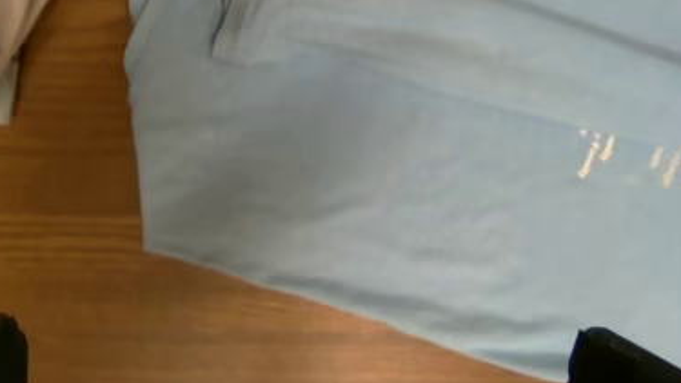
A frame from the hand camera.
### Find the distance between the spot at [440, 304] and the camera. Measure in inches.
The camera is 14.4 in from the spot at [440, 304].

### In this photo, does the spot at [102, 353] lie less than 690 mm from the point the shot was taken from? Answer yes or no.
yes

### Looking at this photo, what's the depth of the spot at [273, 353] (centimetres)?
Looks like 36.5 cm.

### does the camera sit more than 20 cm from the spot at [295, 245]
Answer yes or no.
yes

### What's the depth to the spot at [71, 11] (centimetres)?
It's 30.5 cm away.

